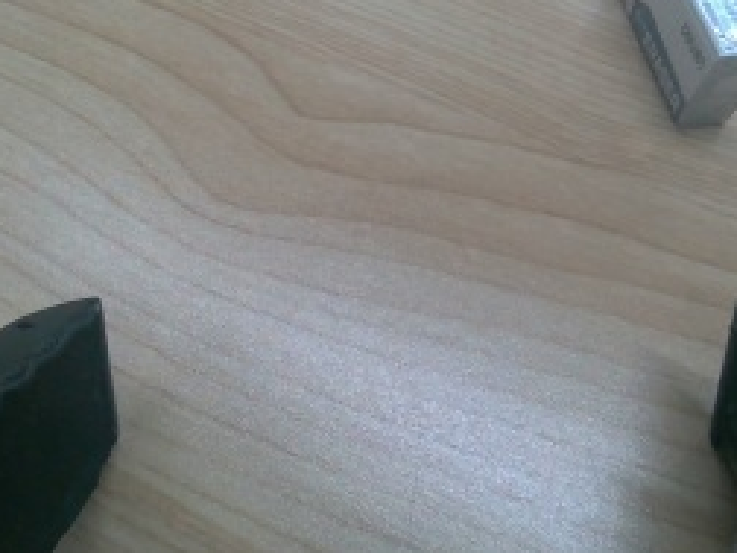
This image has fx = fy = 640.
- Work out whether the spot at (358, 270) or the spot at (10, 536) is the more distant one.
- the spot at (358, 270)
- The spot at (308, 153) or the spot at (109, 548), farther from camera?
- the spot at (308, 153)
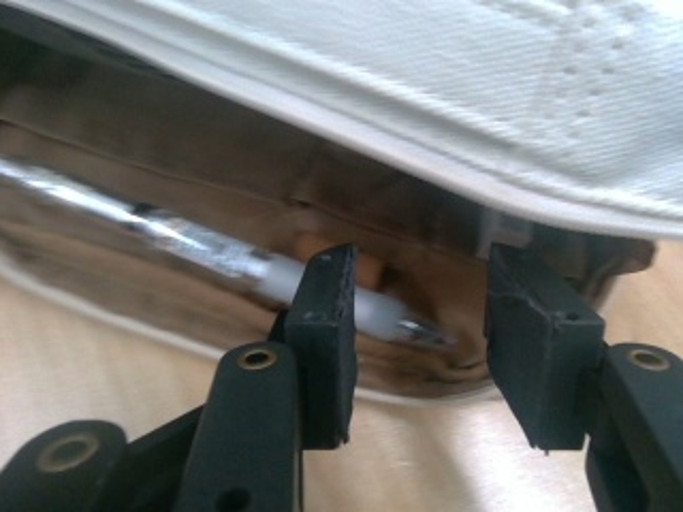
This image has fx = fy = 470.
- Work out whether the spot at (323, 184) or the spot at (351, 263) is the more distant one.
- the spot at (323, 184)
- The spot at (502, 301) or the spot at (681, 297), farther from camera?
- the spot at (681, 297)
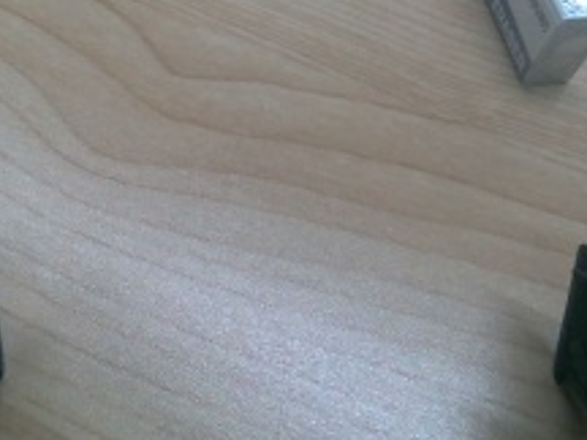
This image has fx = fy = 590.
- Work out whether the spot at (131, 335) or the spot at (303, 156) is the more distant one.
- the spot at (303, 156)
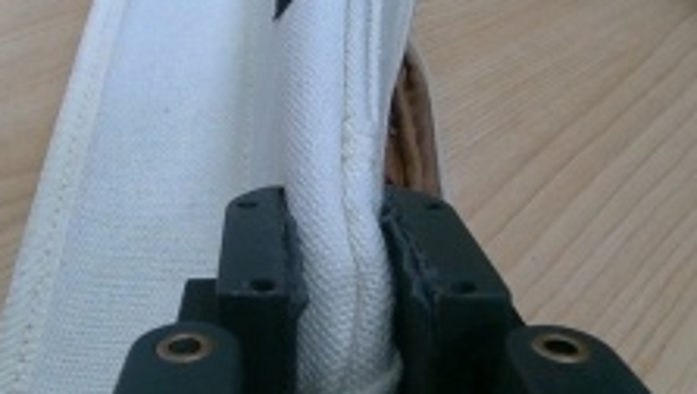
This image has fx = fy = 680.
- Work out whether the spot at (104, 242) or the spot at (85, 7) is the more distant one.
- the spot at (85, 7)
